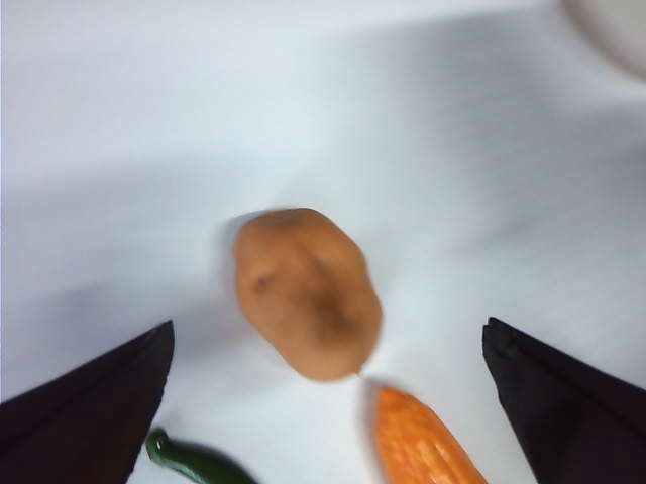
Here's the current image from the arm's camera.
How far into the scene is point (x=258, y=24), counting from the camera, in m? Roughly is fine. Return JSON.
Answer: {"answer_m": 0.33}
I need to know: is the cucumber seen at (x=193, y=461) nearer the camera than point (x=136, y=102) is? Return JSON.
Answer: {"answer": true}
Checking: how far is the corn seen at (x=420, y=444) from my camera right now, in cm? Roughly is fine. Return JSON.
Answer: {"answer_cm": 22}
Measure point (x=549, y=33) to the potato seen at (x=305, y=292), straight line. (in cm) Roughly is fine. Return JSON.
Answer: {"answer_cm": 36}
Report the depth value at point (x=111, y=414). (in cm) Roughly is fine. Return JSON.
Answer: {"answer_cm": 10}
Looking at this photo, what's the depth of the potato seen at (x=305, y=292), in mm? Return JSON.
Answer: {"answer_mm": 214}
